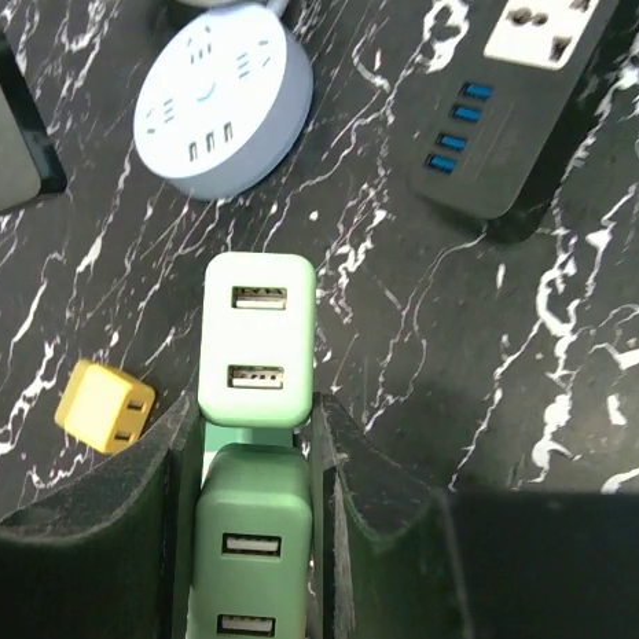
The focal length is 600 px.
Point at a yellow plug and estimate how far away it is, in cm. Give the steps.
Pixel: (107, 399)
Opposite edges: (87, 442), (122, 372)
Size in pixels = √((122 − 87)² + (442 − 372)²) = 78 px
Actual size ≈ 4.2 cm
Distance from the camera = focal length × actual size / size in pixels = 600 × 4.2 / 78 = 32.3 cm
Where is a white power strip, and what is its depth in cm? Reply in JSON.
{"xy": [226, 95], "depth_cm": 32.2}
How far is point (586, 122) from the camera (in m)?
0.25
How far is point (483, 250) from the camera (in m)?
0.26
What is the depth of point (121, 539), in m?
0.08
